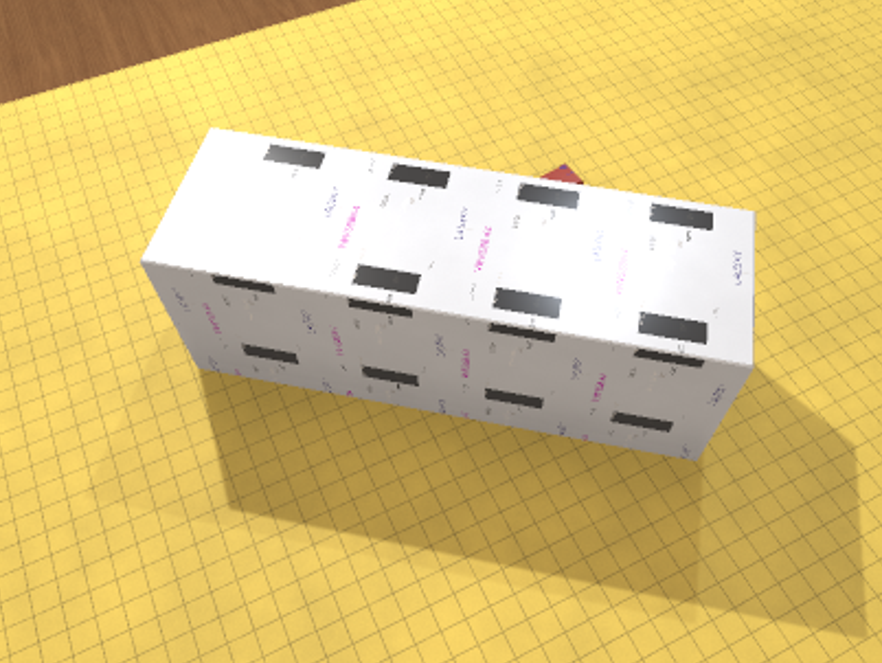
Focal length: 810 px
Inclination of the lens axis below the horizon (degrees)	58 degrees
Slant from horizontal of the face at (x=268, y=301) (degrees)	90 degrees
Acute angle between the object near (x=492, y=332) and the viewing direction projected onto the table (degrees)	76 degrees
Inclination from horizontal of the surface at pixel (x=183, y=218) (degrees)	0 degrees
